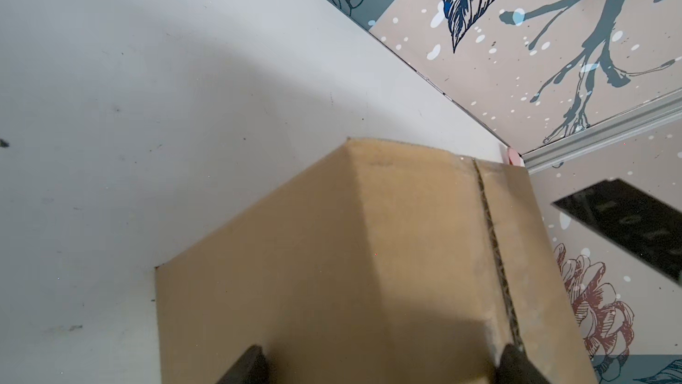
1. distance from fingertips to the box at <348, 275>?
Roughly 3.7 cm.
